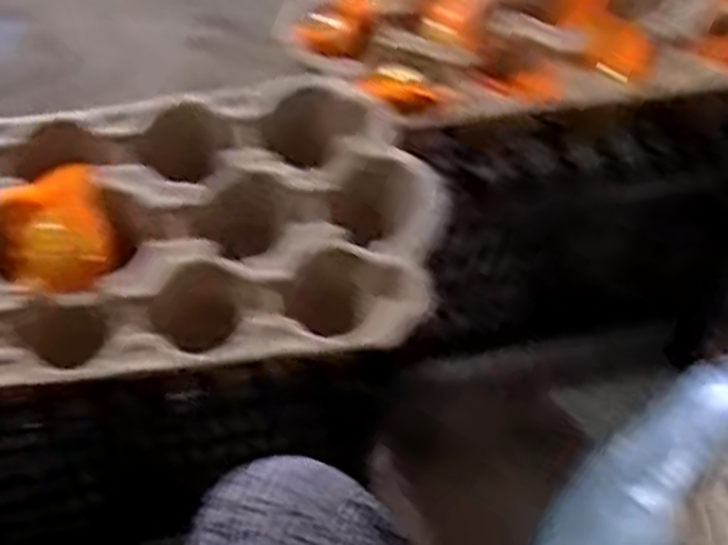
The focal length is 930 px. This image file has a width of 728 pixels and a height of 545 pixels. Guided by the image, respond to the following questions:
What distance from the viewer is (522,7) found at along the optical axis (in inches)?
32.29

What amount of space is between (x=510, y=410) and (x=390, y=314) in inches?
10.59

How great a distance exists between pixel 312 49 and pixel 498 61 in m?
0.15

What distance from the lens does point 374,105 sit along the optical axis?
0.69m

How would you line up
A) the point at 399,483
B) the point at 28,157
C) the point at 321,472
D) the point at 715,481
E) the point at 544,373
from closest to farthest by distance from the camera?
the point at 321,472 < the point at 715,481 < the point at 28,157 < the point at 399,483 < the point at 544,373

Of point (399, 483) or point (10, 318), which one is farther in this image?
point (399, 483)

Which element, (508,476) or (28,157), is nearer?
(28,157)

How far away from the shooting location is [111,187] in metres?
0.64

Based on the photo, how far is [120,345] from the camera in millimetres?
623

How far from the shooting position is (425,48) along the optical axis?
2.594 feet

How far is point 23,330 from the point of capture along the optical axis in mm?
615

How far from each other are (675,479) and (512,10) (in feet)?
1.33

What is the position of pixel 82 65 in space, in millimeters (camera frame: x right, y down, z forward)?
(-387, -284, 1273)

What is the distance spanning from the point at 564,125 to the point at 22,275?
477 mm

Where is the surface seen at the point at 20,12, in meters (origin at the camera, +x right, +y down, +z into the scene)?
(-0.496, -0.376, 1.336)

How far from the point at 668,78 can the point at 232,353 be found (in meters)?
0.43

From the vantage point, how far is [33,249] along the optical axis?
2.117 feet

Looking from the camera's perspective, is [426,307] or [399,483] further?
[399,483]

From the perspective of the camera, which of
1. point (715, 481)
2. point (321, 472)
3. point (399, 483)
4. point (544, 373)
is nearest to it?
point (321, 472)

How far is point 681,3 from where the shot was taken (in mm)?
840

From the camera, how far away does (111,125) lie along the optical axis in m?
0.68

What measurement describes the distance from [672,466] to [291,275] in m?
0.28

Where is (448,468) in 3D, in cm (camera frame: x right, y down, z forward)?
(7.6, 17.9, 85.2)
